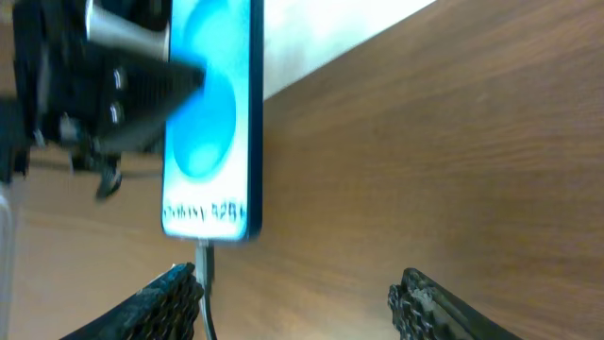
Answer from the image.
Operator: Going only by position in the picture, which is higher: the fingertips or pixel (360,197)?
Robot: pixel (360,197)
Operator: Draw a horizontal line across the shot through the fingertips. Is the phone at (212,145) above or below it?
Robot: above
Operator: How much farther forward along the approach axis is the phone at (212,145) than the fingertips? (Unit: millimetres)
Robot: 66 millimetres
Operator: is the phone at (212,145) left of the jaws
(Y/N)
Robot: Y
